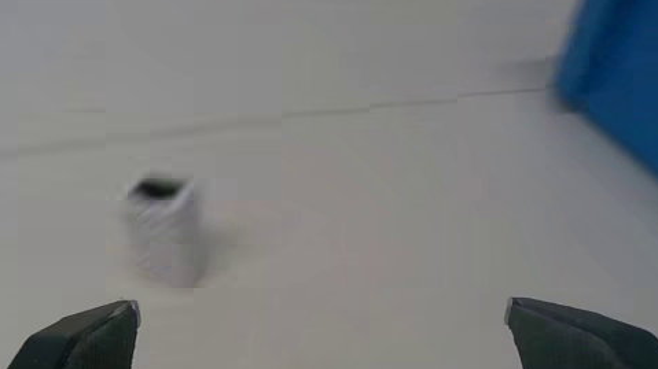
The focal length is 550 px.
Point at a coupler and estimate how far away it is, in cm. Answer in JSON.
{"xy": [165, 228], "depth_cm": 16.5}
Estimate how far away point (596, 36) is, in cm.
26.0
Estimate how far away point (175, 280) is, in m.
0.18
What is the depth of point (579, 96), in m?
0.28
